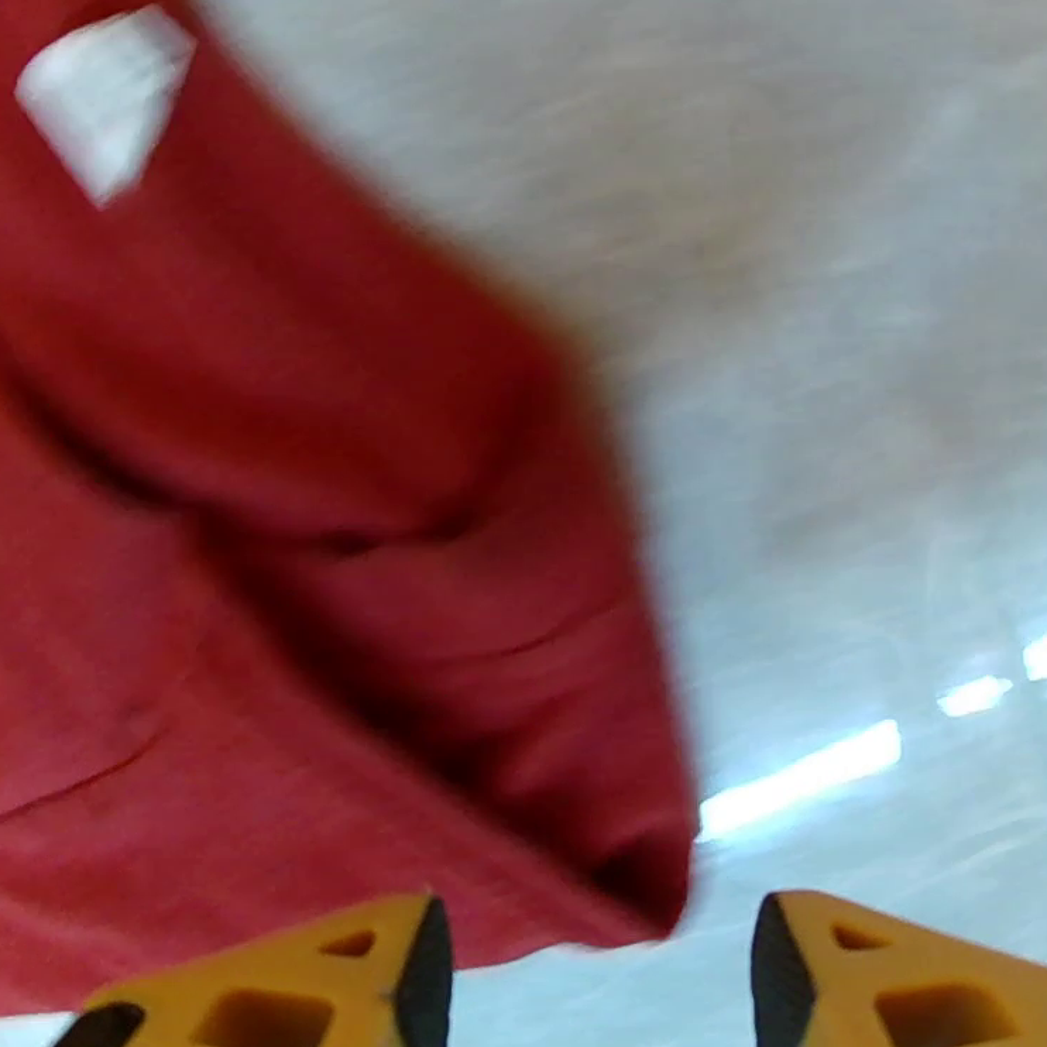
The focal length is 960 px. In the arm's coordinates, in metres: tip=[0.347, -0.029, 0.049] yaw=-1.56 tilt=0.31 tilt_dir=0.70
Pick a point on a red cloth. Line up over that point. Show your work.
Red cloth: pixel (151, 579)
Going straight down, the gripper lands at: (653, 702)
Gap right in the image ≈ -0.083 m
Gap up in the image ≈ 0.012 m
Image right, in the arm's axes = (cos(yaw), sin(yaw)) = (cos(-1.56), sin(-1.56)) = (0.011, -1.000)
Image up, in the arm's axes = (-sin(yaw), cos(yaw)) = (1.000, 0.011)
Move = gap right · image right + gap up · image up = -0.083 · (0.011, -1.000) + 0.012 · (1.000, 0.011) = (0.011, 0.083) m
Target = tip + move = (0.347, -0.029) + (0.011, 0.083) = (0.358, 0.054) m
Length of the move = √(0.011² + 0.083²) = 0.084 m
Lined up before the move (within 0.02 m)? 0.084 ≥ 0.02, so no
